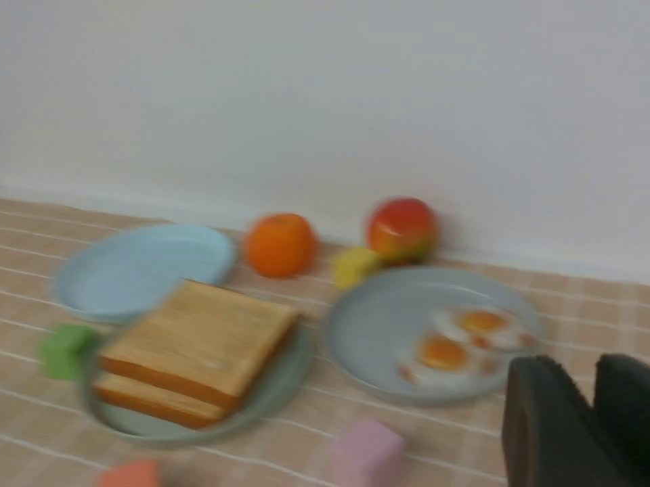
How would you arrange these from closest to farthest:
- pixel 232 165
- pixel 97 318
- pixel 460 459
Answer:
pixel 460 459, pixel 97 318, pixel 232 165

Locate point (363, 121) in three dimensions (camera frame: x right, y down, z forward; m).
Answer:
(0.041, -0.128, 0.645)

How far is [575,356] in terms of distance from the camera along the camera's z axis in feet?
1.657

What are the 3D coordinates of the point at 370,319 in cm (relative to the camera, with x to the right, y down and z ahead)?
(4.2, 7.0, 56.4)

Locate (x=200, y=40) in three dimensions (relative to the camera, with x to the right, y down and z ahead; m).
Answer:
(-0.136, -0.222, 0.678)

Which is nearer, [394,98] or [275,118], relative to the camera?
[394,98]

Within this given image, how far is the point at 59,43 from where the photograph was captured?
763mm

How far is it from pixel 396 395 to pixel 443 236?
0.849 feet

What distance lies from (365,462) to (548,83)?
0.371m

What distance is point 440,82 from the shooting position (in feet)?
1.939

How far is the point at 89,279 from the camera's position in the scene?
26.59 inches

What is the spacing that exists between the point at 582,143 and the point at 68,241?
0.597 m

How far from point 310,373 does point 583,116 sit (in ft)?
1.091

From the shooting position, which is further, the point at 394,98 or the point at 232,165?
the point at 232,165

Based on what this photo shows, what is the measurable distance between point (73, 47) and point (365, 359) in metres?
0.536

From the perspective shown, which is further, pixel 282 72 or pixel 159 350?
pixel 282 72

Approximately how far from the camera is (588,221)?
601 millimetres

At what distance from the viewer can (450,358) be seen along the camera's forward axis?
1.636ft

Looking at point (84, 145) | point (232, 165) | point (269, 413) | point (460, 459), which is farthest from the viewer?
point (84, 145)

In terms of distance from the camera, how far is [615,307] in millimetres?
557

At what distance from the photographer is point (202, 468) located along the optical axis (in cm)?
43.1

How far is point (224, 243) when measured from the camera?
700mm

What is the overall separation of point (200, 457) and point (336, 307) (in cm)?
18.6
